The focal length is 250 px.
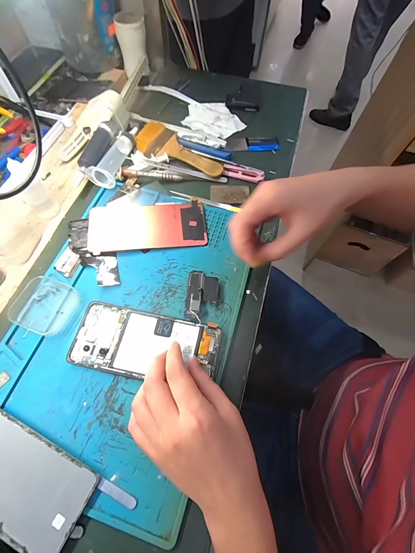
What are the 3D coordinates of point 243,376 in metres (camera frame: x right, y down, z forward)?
(0.040, 0.114, 0.267)

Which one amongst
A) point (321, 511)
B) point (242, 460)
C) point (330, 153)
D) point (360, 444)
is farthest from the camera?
point (330, 153)

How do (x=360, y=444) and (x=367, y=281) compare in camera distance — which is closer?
(x=360, y=444)

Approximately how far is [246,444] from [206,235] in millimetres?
252

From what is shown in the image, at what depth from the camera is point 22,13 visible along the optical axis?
0.50 m

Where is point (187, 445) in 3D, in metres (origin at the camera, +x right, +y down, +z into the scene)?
(-0.016, 0.132, 0.180)

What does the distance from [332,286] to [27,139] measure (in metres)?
1.19

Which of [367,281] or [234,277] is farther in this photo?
[367,281]

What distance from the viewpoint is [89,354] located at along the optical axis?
26.2 centimetres

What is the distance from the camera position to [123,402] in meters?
0.25

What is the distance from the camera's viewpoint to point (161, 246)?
0.34m

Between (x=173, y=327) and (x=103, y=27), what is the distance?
541 mm

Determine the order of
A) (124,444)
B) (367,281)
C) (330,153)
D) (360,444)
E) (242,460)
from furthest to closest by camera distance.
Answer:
(330,153) → (367,281) → (360,444) → (124,444) → (242,460)

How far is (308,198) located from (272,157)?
0.732 ft

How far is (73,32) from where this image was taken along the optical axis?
45.7 cm

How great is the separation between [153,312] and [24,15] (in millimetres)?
651

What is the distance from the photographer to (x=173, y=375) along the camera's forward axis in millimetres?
208

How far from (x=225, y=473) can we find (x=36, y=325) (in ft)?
0.82

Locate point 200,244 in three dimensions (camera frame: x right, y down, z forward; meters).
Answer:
(-0.010, -0.040, 0.342)

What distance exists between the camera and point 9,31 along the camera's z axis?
0.53 meters

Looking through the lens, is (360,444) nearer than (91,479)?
No

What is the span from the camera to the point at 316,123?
1.66 meters

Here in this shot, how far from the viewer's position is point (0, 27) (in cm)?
51.9
